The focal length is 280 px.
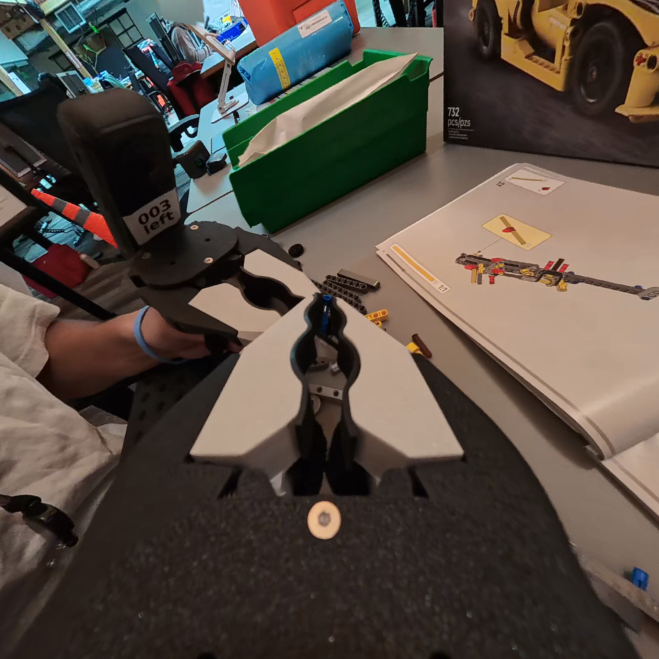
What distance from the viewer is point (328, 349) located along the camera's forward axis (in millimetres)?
158

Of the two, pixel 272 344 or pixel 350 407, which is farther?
pixel 272 344

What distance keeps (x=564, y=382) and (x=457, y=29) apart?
0.38m

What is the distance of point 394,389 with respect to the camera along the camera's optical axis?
0.267 ft

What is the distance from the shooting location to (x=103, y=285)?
2408mm

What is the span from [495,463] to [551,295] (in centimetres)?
20.9

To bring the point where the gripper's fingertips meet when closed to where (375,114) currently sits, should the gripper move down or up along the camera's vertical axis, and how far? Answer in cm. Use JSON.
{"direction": "up", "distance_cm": 25.4}

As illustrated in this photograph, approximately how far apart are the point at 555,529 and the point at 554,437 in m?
0.15

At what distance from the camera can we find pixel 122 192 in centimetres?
15.3

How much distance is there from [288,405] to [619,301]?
0.804ft

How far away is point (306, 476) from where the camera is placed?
20.6 cm

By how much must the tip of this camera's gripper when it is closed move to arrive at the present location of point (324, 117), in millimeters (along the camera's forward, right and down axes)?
(190, -5, -247)

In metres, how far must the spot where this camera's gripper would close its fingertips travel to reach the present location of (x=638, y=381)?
0.18

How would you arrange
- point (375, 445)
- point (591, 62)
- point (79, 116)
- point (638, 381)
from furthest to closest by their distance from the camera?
1. point (591, 62)
2. point (638, 381)
3. point (79, 116)
4. point (375, 445)

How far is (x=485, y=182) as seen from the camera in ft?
1.06

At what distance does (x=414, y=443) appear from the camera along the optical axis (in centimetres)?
6.7

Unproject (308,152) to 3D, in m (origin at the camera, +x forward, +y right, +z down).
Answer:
(0.352, -0.027, -0.226)

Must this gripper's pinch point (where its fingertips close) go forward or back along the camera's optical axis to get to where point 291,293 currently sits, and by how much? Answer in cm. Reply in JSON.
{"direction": "forward", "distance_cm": 2.3}

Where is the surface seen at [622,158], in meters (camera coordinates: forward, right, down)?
(0.264, 0.280, -0.163)

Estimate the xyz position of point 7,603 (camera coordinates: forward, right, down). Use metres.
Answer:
(0.182, -0.212, 0.180)

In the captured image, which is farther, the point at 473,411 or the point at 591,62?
the point at 591,62

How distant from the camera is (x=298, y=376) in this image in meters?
0.09

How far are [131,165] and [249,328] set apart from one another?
0.345 ft

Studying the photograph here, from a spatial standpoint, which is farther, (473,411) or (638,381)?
(638,381)

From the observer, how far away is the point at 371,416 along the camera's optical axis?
2.88 inches

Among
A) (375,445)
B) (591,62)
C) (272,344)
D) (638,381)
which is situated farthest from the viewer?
(591,62)

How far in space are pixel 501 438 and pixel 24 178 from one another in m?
3.20
